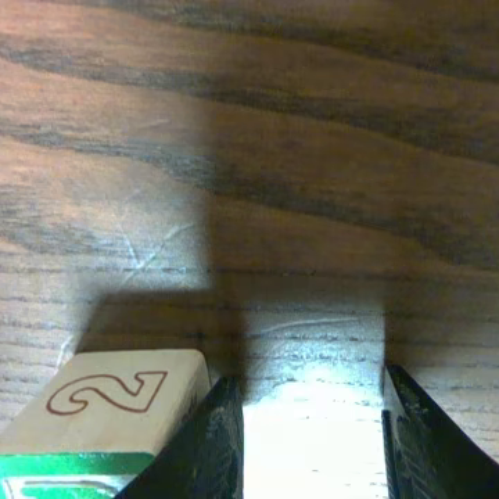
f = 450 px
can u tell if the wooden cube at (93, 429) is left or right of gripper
left
